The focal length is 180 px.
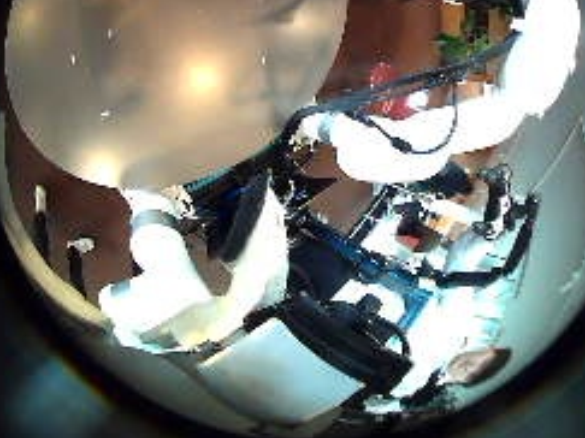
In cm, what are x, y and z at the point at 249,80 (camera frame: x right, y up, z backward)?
(-9.6, 25.3, -28.2)

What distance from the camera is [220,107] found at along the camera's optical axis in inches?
11.47

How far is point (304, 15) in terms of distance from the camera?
224mm

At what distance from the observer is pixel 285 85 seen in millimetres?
329

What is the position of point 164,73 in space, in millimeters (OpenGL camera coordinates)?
(-225, 195, -200)

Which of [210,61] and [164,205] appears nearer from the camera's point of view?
[210,61]

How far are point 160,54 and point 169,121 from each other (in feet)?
0.384

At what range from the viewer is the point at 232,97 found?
290mm

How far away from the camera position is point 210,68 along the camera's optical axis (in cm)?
23.1

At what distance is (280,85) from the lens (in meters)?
0.323

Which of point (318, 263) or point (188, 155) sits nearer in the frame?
point (188, 155)

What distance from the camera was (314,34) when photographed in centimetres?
26.9

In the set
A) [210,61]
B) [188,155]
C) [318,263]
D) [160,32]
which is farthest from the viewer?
[318,263]

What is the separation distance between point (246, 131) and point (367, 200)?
3.237m

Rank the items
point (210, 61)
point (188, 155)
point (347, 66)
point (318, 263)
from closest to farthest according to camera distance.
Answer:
point (210, 61) < point (188, 155) < point (318, 263) < point (347, 66)

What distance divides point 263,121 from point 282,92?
81 millimetres

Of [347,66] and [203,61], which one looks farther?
[347,66]

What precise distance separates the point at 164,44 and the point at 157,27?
32mm

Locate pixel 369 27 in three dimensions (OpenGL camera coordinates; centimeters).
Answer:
(79.7, 181.1, -100.3)

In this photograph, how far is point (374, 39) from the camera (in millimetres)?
1139

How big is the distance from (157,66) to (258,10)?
0.730 feet

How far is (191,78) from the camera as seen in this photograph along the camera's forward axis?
8.95 inches

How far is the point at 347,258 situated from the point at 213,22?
2.860 feet
